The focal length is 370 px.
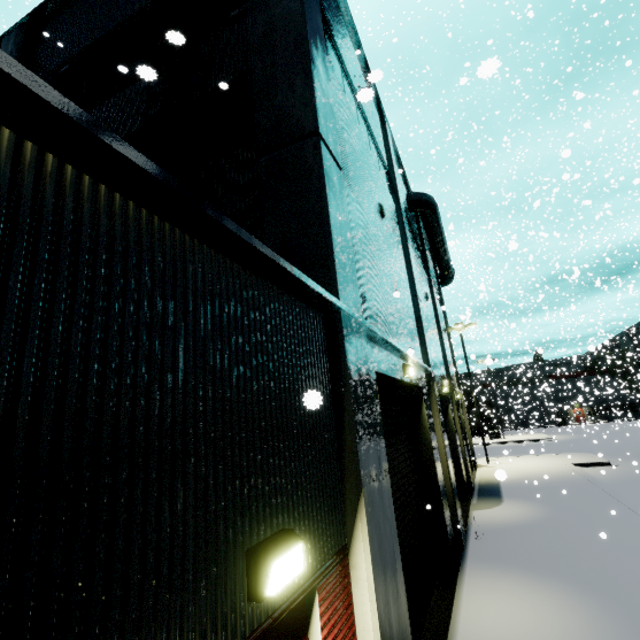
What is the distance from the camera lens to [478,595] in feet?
24.6

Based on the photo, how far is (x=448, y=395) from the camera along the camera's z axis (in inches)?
696

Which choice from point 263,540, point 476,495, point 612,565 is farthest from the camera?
point 476,495

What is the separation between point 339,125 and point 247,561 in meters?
7.37

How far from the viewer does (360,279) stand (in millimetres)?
6311

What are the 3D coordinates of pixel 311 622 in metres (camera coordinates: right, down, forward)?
(-0.06, 2.40, 2.93)

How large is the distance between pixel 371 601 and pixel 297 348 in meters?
2.48

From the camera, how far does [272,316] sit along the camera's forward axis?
10.5 feet

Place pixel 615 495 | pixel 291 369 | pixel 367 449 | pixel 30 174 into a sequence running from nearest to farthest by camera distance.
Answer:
pixel 30 174, pixel 291 369, pixel 367 449, pixel 615 495

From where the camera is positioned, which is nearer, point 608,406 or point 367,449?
point 367,449

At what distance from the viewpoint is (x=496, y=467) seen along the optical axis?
78.4 feet

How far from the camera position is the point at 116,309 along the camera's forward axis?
1773 mm

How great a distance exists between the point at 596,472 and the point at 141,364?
25656 millimetres

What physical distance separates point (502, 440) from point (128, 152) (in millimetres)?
49272

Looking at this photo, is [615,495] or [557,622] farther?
[615,495]

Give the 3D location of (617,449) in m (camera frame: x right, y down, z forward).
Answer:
(22.64, 9.88, 28.05)

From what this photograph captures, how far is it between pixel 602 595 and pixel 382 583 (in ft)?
20.7

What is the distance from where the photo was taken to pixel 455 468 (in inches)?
659

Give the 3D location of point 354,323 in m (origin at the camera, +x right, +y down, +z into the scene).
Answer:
(0.44, 0.05, 4.70)

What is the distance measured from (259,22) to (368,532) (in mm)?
7463

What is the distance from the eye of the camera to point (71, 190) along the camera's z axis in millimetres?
1681

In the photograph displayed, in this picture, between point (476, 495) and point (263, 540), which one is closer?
point (263, 540)

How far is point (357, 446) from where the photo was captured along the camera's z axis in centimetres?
389
